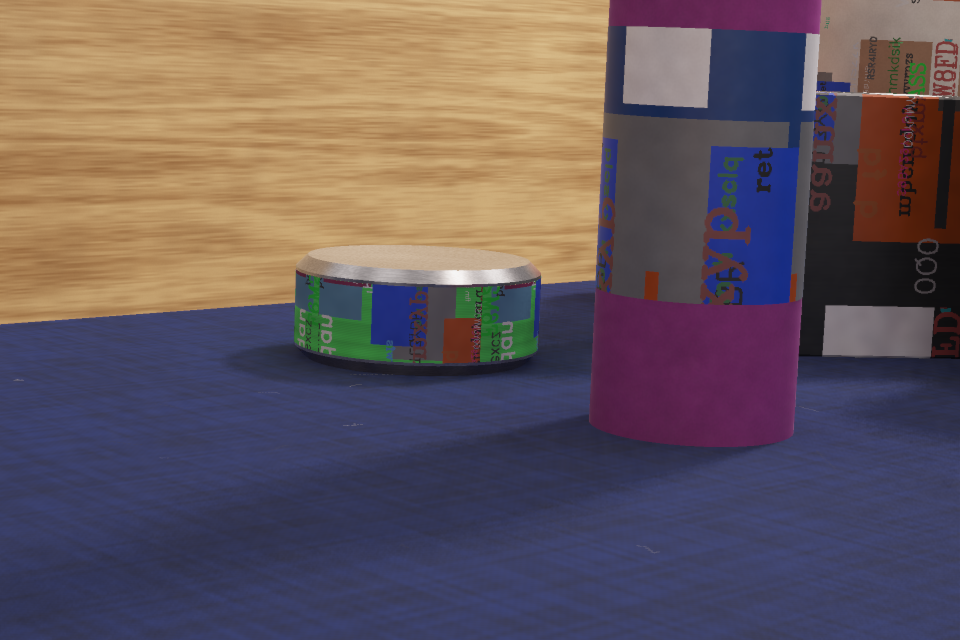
If you measured from the camera, how much farther would pixel (405, 95) be than pixel (719, 142)?
Answer: 716 mm
Is the gap between the camera and the can @ (417, 309) smaller than 450 mm? Return a boolean.
Answer: False
Is it pixel (703, 204) or pixel (132, 321) that's farther from the camera?
Answer: Pixel (132, 321)
depth of pixel (821, 204)
Answer: 682 mm
900 mm — is pixel (369, 261) closer than that to the camera? Return a boolean.
Answer: True
What depth does the camera see pixel (912, 349) at?
Answer: 696 mm
Report the point-to-point distance between the can @ (417, 309) and pixel (719, 142).
Answer: 138 mm
